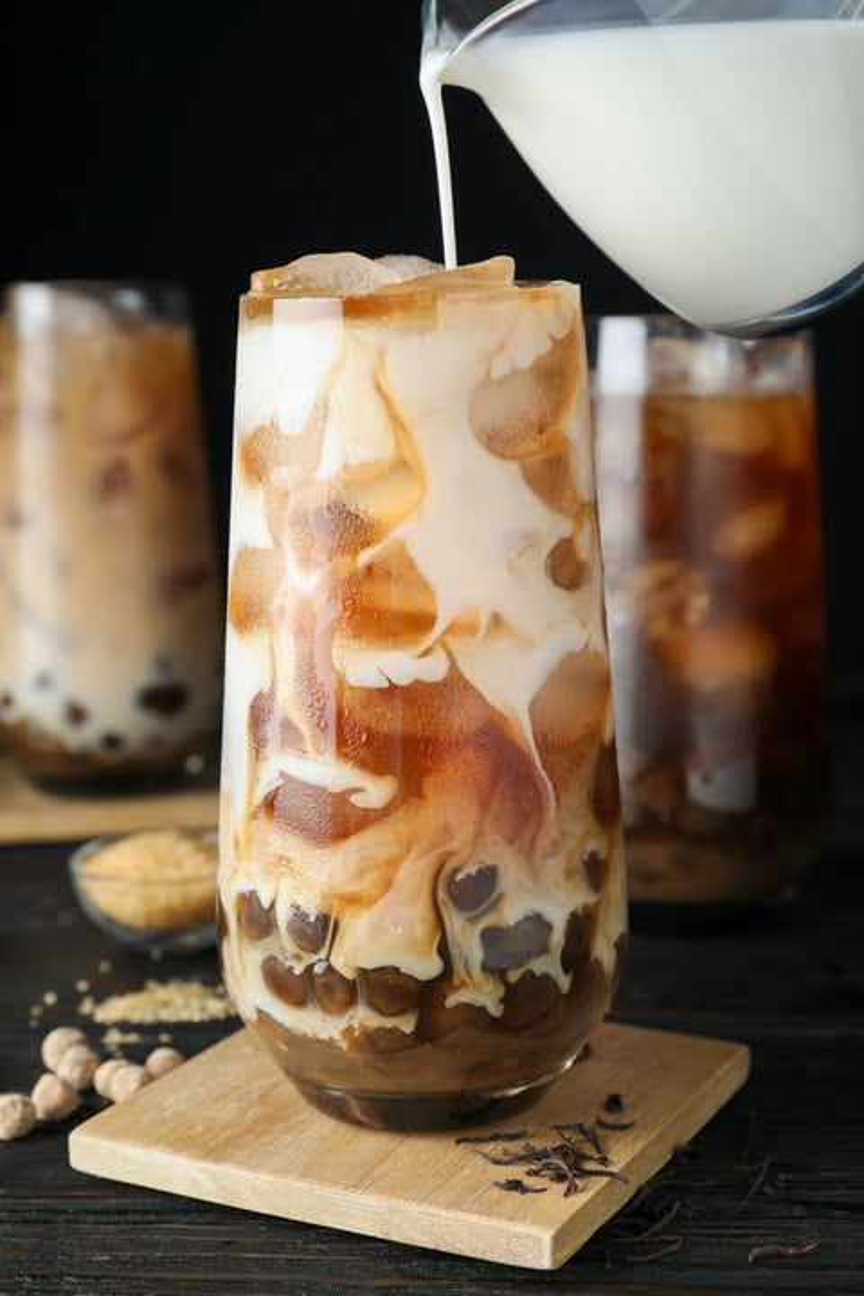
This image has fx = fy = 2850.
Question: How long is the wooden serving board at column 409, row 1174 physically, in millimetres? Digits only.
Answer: 125

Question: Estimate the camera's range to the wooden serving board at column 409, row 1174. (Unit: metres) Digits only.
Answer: 0.52

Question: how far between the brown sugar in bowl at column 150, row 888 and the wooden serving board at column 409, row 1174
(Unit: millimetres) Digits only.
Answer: 162

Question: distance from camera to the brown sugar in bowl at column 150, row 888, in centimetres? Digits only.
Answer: 66

